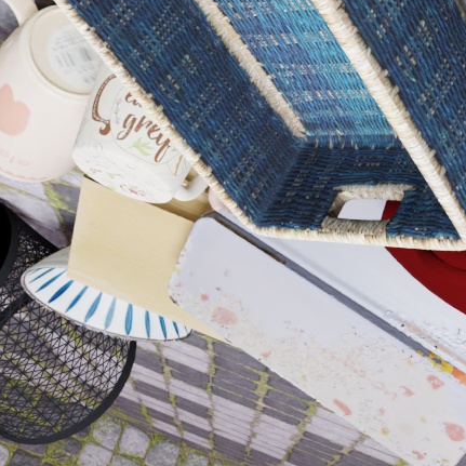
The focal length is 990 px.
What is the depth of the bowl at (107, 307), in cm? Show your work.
Opposite edges: (45, 257), (170, 341)
Actual size ≈ 15.1 cm
Apparent size = √((170 − 45)² + (341 − 257)²) = 151 px
Distance from the camera = focal length × actual size / apparent size = 990 × 15.1 / 151 = 99.0 cm
